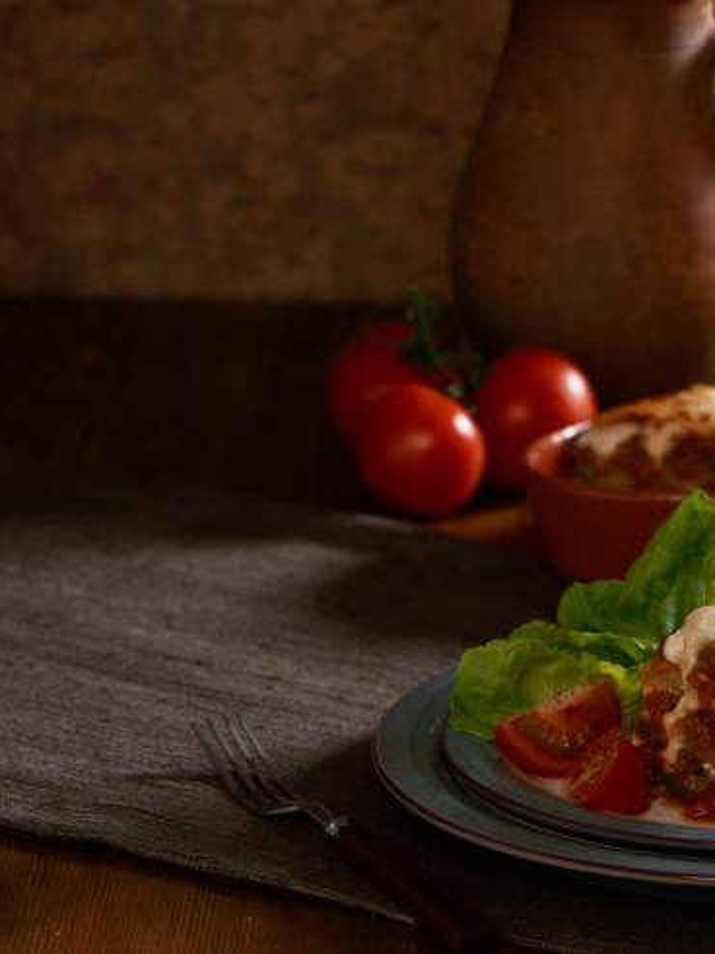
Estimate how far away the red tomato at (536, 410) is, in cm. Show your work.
Endpoints: (520, 348), (520, 488)
Real size ≈ 6.8 cm
Size in the image = 488 - 348 = 140 px
Focal length ≈ 2940 px
Distance from the camera = focal length × real size / size in the image = 2940 × 6.8 / 140 = 142.8 cm
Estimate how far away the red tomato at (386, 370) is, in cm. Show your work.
Endpoints: (342, 440), (440, 376)
Real size ≈ 5.9 cm
Size in the image = √((440 - 342)² + (440 - 376)²) = 117 px
Distance from the camera = focal length × real size / size in the image = 2940 × 5.9 / 117 = 148.3 cm
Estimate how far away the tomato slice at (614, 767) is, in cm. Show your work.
Endpoints: (612, 730), (612, 813)
Real size ≈ 2.8 cm
Size in the image = 813 - 730 = 83 px
Distance from the camera = focal length × real size / size in the image = 2940 × 2.8 / 83 = 99.2 cm
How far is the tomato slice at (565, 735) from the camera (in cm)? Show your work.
Endpoints: (503, 758), (621, 707)
Real size ≈ 4.5 cm
Size in the image = √((621 - 503)² + (758 - 707)²) = 129 px
Distance from the camera = focal length × real size / size in the image = 2940 × 4.5 / 129 = 102.6 cm
